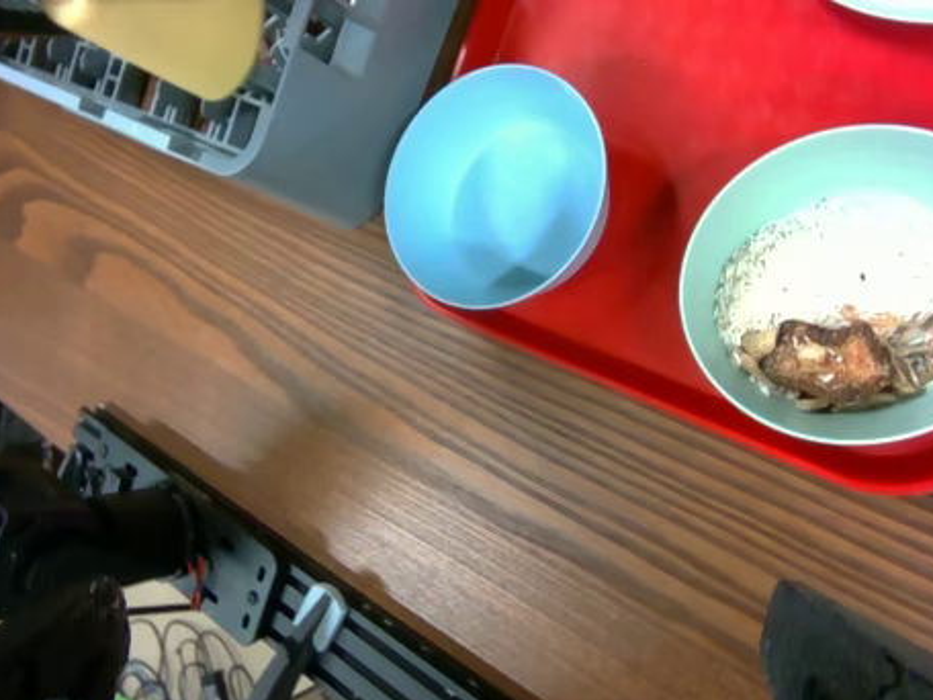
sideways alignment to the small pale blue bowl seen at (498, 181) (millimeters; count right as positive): 28
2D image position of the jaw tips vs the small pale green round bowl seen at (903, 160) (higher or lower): lower
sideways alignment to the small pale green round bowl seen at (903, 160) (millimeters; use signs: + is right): 175
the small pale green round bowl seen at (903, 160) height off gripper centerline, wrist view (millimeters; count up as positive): 38
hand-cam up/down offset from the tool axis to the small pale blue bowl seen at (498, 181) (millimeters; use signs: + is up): 12
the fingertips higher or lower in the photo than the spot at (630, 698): higher
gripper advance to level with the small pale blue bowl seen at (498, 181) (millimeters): 304
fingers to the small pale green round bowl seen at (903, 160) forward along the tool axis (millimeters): 192
